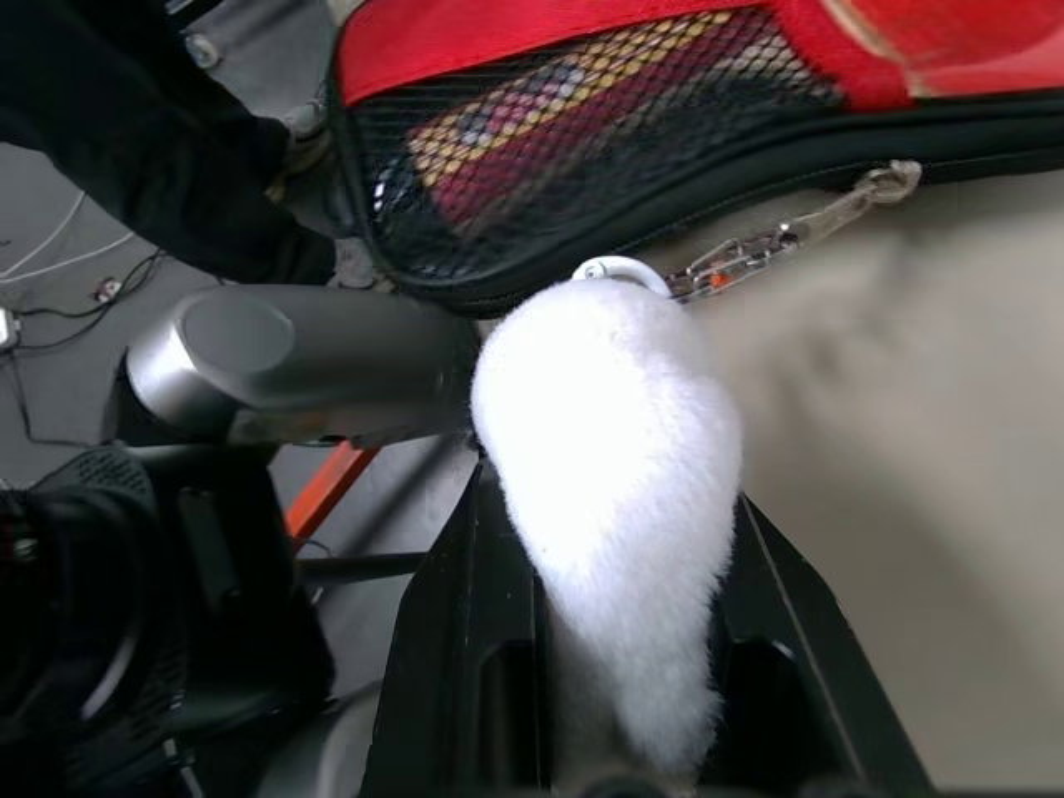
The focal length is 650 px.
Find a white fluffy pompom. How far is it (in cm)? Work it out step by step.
Pixel: (615, 449)
Endpoints: (558, 286), (716, 719)
Apparent size = √((716 − 558)² + (719 − 286)²) = 461 px
Real size ≈ 4.8 cm
Depth = focal length × real size / apparent size = 650 × 4.8 / 461 = 6.8 cm
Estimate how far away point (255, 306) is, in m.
0.34
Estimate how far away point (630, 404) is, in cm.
6.6
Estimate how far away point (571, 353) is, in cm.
6.9
